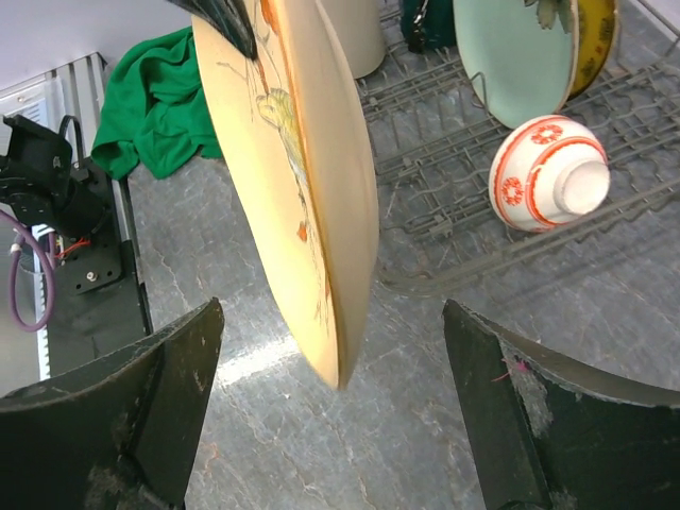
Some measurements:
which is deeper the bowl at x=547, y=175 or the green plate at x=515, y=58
The green plate, I'd say.
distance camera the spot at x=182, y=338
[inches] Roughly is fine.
Its depth is about 4 in.
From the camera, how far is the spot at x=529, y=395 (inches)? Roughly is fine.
The depth is 3 in.
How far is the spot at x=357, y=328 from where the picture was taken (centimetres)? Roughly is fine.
It's roughly 12 cm from the lens.
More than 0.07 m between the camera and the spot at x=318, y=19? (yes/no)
Yes
